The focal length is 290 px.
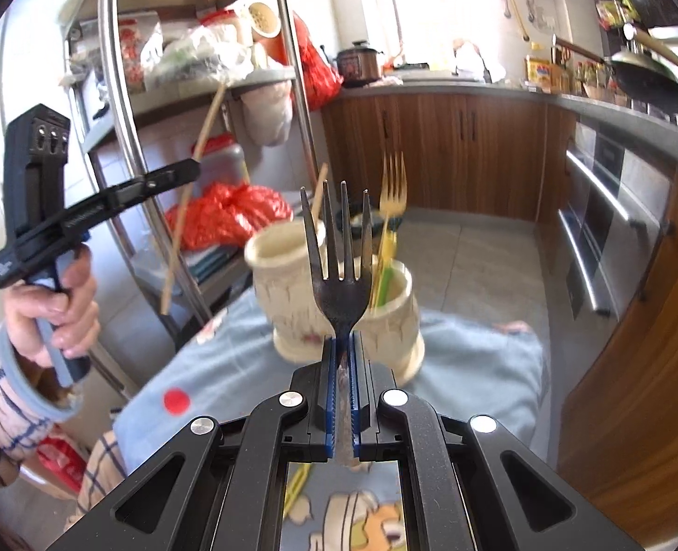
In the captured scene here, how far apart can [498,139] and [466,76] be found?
515mm

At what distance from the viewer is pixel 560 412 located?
530 millimetres

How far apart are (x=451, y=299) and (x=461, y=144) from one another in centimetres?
77.6

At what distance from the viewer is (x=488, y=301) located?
103.3cm

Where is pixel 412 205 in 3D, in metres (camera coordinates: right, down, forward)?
(0.424, -0.402, 1.574)

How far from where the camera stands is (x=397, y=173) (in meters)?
1.384

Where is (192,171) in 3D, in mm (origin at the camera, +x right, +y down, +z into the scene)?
(-108, -76, 182)

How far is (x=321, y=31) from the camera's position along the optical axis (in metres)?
1.274

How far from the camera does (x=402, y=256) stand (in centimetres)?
137.6

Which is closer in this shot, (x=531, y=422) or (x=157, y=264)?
(x=531, y=422)

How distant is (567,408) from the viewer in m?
0.494

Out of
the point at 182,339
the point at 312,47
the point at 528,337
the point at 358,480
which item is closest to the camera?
the point at 358,480

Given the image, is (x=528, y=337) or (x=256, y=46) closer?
(x=528, y=337)

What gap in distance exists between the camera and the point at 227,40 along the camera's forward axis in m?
0.441

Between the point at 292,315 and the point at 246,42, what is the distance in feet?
2.710

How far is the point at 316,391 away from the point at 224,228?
63.6 centimetres

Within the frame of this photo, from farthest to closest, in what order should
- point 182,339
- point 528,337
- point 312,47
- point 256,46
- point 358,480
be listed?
1. point 312,47
2. point 182,339
3. point 256,46
4. point 528,337
5. point 358,480

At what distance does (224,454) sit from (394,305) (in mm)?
183

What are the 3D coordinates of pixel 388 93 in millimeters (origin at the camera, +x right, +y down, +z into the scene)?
(246, -922, 1226)

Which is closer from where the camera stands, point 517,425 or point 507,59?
point 517,425

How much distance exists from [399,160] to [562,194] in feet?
2.865

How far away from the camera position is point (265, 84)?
29.34 inches

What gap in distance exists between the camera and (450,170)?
134.2 centimetres
